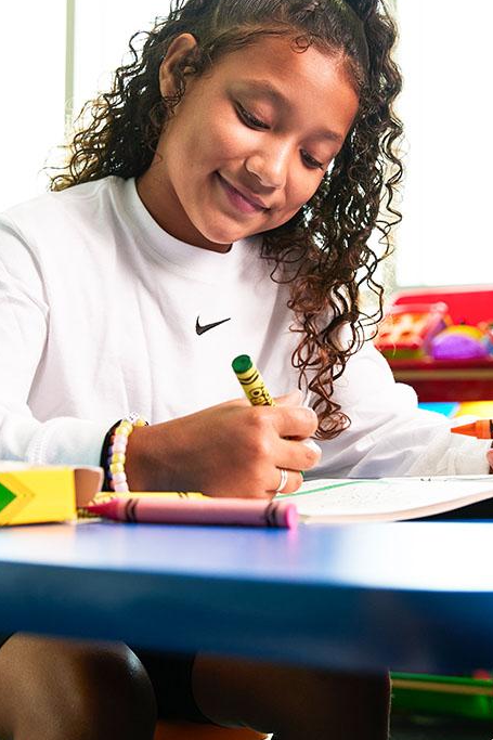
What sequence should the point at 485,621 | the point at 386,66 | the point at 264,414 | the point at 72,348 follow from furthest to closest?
the point at 386,66
the point at 72,348
the point at 264,414
the point at 485,621

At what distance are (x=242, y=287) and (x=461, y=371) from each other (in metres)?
1.64

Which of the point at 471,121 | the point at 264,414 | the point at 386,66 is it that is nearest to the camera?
the point at 264,414

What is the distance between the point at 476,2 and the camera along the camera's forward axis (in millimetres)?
3421

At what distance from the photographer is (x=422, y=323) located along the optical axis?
306 cm

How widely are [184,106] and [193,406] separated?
1.09 ft

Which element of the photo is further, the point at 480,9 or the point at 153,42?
the point at 480,9

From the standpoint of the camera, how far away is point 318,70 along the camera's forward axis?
121 centimetres

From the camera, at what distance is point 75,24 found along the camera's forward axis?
4497mm

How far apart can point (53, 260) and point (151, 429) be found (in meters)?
0.47

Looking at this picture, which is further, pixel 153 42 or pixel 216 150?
pixel 153 42

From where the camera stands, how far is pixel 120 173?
139 centimetres

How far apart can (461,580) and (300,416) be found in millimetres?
389

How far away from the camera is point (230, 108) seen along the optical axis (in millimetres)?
1216

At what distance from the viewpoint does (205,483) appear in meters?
0.73

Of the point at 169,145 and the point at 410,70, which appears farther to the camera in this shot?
the point at 410,70

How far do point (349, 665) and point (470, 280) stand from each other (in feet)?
10.3

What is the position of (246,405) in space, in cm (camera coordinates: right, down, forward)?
(0, 2, 74)

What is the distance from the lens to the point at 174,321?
1.26 m

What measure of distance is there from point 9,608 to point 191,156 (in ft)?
2.93

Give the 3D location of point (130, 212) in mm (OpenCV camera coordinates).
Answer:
(-126, -171, 1296)

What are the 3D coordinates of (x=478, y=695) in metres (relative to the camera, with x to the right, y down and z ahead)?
(0.49, 0.68, 2.51)

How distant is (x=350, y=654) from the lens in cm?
32
